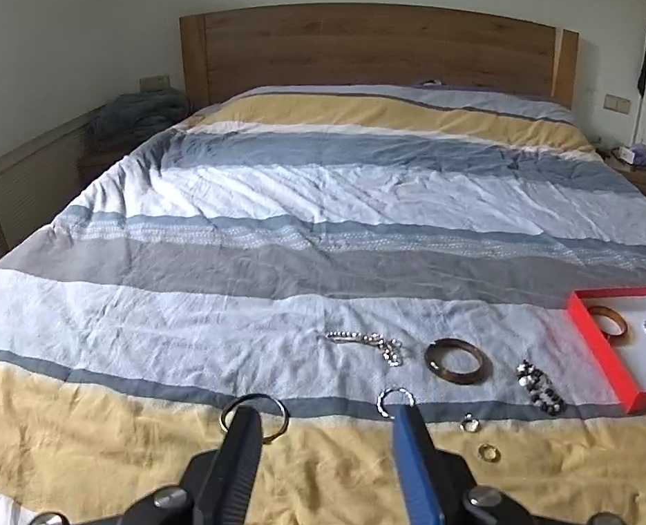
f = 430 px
[INFO] depth to pixel (211, 303) (cm): 59
[INFO] camera depth of pixel (284, 498) (cm): 34
[INFO] camera-to-pixel (427, 123) distance (cm): 146
[INFO] pixel (370, 159) / pixel (284, 498) distance (cm): 97
[INFO] farther object (pixel (425, 89) | pixel (370, 159)): pixel (425, 89)
[INFO] pixel (401, 304) camera depth (cm): 58
[INFO] estimated depth of pixel (119, 110) (cm): 175
[INFO] true distance pixel (119, 110) to pixel (427, 123) (cm): 138
